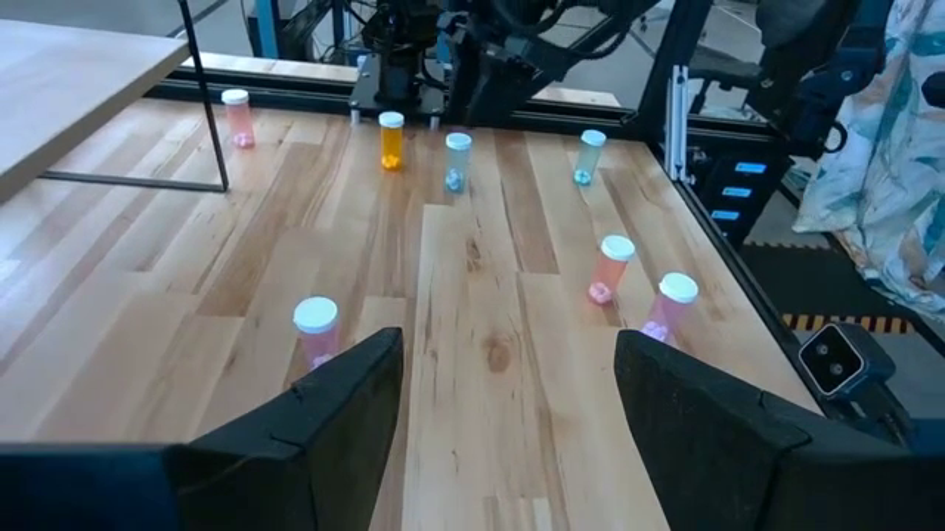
<question>Tell me whether the jaws would still fall short of the pink medicine bottle seen at column 617, row 250 once pushed 50 centimeters along their axis. True or false?</question>
<answer>False</answer>
<question>How much further along its pointing direction must the tool tip go to reach the level of the white cap seen at column 316, row 310?</question>
<answer>18.4 centimeters</answer>
<question>how far left-right is the white cap seen at column 316, row 310 relative to the hand</question>
<answer>11.3 centimeters to the left</answer>
<question>Does the end effector have to travel left to line up with the pink medicine bottle seen at column 617, row 250? True or false?</question>
<answer>False</answer>
